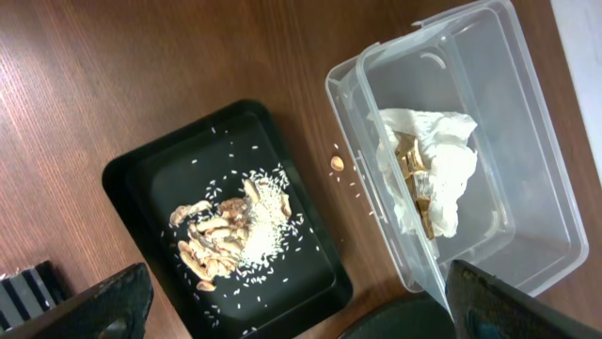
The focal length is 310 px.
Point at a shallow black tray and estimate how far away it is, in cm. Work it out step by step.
Location: (153, 179)
Edges: (154, 273), (307, 196)
Size in the image = sqrt((307 - 154)^2 + (273 - 196)^2) = 171 px
Physical size: about 19.8 cm
Depth = focal length * physical size / size in the image = 310 * 19.8 / 171 = 35.9 cm
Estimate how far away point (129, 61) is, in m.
0.341
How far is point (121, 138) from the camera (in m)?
0.344
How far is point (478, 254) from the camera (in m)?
0.432
